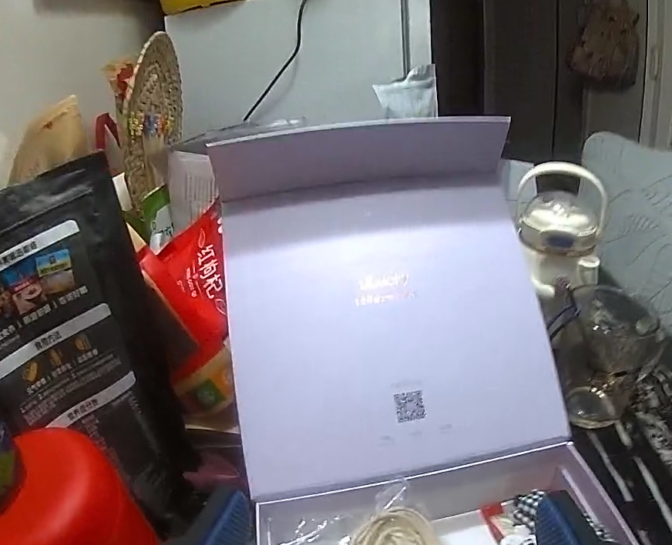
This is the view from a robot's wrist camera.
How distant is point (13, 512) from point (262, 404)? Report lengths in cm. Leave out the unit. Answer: 17
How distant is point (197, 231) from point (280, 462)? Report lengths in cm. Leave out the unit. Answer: 27
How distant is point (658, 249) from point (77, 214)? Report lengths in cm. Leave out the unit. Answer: 70
